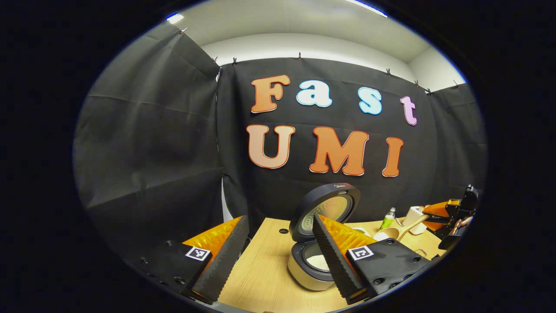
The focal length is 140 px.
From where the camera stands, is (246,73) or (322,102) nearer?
(322,102)

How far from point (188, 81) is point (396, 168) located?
1.519 m

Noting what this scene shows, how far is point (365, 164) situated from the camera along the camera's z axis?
2.547ft

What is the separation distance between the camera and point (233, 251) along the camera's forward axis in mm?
88

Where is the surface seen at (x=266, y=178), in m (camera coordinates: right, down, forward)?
(-0.083, 0.145, 0.926)

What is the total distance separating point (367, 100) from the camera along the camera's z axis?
0.737 m

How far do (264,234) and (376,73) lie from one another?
152.1 cm

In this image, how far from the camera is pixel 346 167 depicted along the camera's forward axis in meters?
0.803

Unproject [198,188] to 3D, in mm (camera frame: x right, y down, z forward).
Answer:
(-493, 206, 727)

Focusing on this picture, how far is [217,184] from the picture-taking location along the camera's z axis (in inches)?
37.43

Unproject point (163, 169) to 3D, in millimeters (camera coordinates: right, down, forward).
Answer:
(-542, 57, 486)

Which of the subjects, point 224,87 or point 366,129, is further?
point 224,87

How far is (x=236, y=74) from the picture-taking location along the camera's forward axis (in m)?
0.898

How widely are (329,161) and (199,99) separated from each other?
3.153 ft

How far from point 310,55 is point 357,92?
1.686ft

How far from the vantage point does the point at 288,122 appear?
85.8 centimetres

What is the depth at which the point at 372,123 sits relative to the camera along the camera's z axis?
0.745 m

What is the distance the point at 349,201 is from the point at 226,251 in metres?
0.418

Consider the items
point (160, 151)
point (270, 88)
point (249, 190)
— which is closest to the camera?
point (160, 151)

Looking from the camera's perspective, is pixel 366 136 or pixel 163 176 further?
pixel 366 136

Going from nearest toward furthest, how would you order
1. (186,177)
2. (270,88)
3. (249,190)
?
(186,177) < (270,88) < (249,190)

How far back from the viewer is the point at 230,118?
952 millimetres

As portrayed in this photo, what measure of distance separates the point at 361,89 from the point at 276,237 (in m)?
1.196
